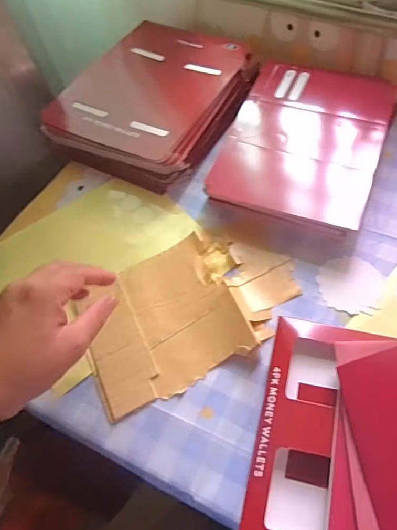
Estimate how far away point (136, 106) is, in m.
0.558
